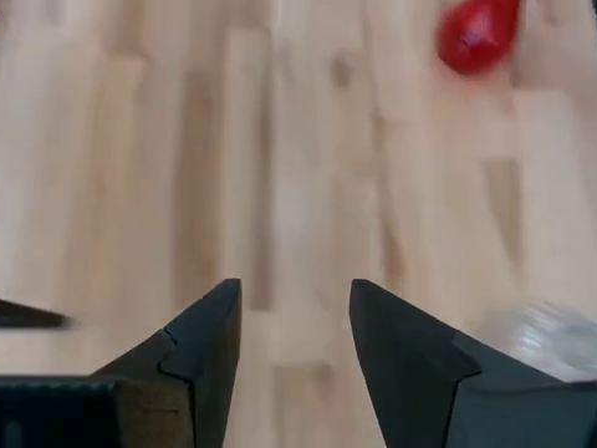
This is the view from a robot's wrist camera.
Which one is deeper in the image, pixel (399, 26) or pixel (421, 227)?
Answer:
pixel (399, 26)
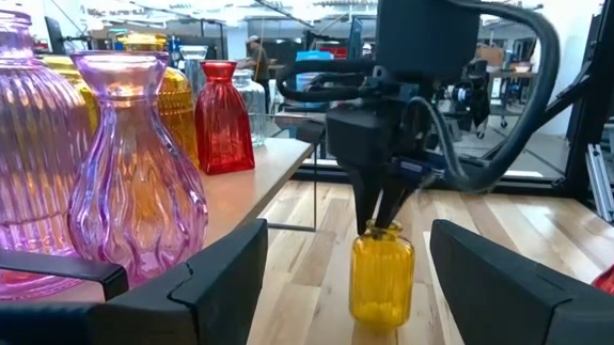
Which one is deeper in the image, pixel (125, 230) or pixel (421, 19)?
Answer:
pixel (421, 19)
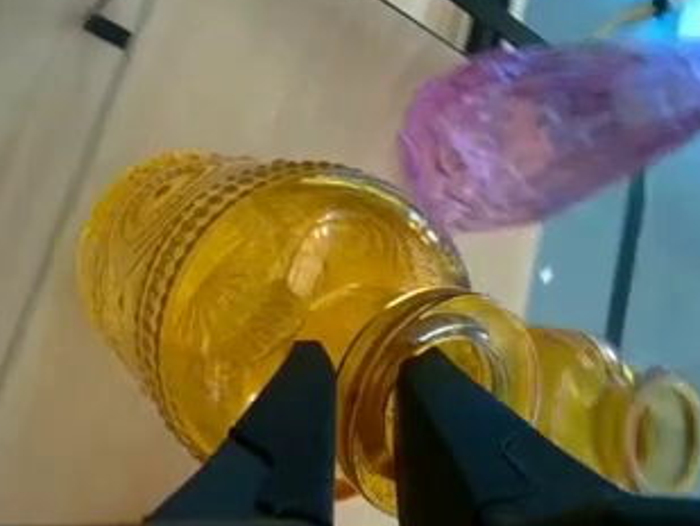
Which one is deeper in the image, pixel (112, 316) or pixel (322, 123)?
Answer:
pixel (322, 123)
